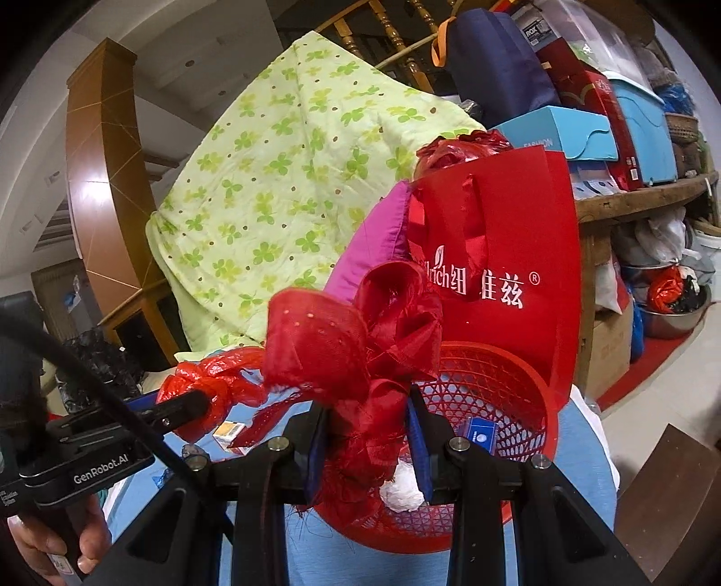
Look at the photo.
Q1. Where along the depth axis is the red basket at x=495, y=360, counting from the camera?
(1) 27.6 centimetres (2) 90.7 centimetres (3) 50.0 centimetres
A1. 1

Q2. Where along the depth axis is the red ribbon bow at x=355, y=342, counting from the camera?
(1) 5.1 centimetres (2) 10.3 centimetres
A2. 2

Q3. Where along the depth axis is the surface at x=539, y=263, counting from the camera?
(1) 23.4 centimetres (2) 33.1 centimetres (3) 16.5 centimetres
A3. 1

Q4. Where along the depth axis is the surface at x=417, y=313, counting from the camera?
(1) 27.5 centimetres (2) 11.6 centimetres (3) 17.8 centimetres
A4. 2

Q5. Where along the depth axis is the surface at x=462, y=298, counting from the camera?
(1) 35.7 centimetres (2) 8.6 centimetres (3) 17.5 centimetres (4) 4.2 centimetres
A5. 1

Q6. Where along the depth axis is the surface at x=188, y=183, counting from the camera?
(1) 175.6 centimetres (2) 34.1 centimetres (3) 58.9 centimetres (4) 101.7 centimetres
A6. 4

Q7. Find the depth of the surface at x=257, y=269.
(1) 182.5 centimetres (2) 110.3 centimetres (3) 66.7 centimetres (4) 301.9 centimetres
A7. 2

